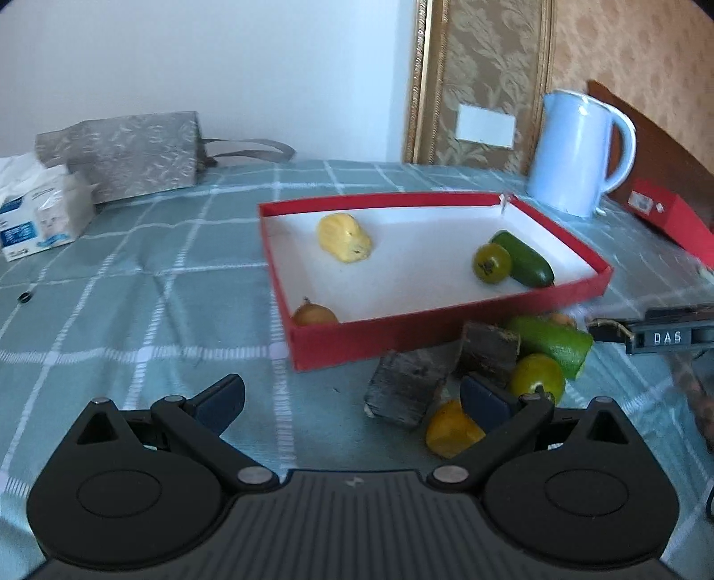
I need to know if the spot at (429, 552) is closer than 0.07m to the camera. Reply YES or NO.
YES
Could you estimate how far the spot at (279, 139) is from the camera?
Around 0.708m
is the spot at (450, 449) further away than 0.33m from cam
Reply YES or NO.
NO
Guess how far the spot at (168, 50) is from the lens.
Around 0.507m
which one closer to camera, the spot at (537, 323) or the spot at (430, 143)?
The spot at (537, 323)
